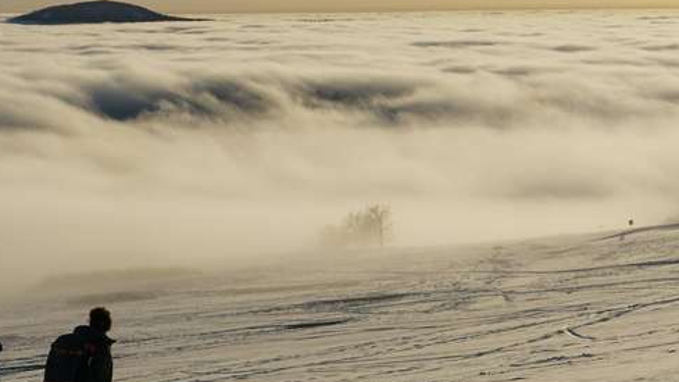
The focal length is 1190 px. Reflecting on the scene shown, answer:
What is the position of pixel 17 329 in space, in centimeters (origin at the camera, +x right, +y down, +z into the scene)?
(-815, 350, 2954)

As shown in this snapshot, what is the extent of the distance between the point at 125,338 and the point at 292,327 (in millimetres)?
3767

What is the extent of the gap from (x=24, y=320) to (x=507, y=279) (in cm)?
1310

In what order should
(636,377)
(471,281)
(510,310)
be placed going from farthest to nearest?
(471,281) > (510,310) > (636,377)

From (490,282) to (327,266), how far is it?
27.7 feet

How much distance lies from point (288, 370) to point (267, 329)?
19.8 ft

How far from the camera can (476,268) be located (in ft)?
116

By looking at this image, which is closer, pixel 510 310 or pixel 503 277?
pixel 510 310

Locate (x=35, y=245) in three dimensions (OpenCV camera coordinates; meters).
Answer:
(-17.58, 3.10, 67.86)

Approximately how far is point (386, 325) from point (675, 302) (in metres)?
5.91

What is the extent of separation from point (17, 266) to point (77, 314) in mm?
22897

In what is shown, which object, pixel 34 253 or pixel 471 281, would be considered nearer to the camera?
pixel 471 281

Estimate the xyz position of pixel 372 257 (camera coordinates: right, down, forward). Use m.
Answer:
(1.13, 2.29, 41.13)

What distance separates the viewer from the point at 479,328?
23922 millimetres

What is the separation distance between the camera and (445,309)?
27507 millimetres

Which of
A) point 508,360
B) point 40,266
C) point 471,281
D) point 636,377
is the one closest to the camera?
point 636,377

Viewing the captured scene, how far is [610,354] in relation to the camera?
61.3 ft

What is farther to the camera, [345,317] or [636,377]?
[345,317]

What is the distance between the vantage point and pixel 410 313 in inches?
1074

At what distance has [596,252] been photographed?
3730 centimetres

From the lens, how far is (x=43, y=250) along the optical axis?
64265 mm

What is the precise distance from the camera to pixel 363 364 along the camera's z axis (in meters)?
20.4

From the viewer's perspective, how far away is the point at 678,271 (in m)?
30.7
